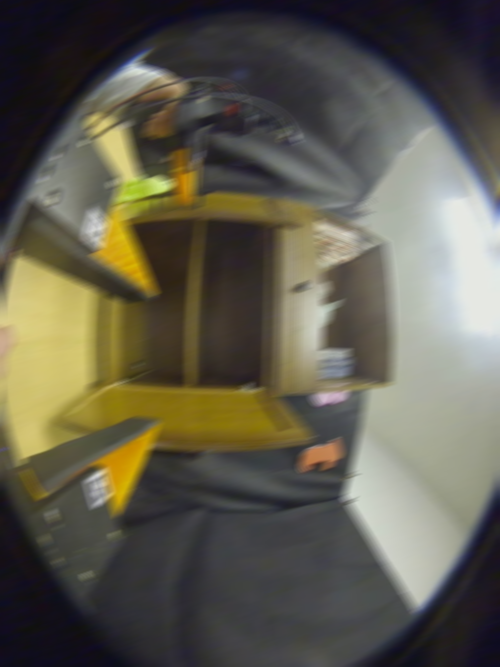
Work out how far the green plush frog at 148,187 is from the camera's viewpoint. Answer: 53 cm
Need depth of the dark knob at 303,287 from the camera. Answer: 55 cm
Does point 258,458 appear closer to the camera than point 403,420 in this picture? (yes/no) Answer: yes
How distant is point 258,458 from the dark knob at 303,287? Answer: 80 cm
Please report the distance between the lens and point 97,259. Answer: 8 cm
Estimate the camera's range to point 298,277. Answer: 57 cm
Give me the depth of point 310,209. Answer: 58 cm
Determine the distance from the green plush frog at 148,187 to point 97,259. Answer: 69 cm
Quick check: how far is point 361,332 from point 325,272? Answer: 34 cm
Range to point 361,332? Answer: 90 cm
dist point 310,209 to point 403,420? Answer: 226 cm
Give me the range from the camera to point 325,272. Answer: 100 cm
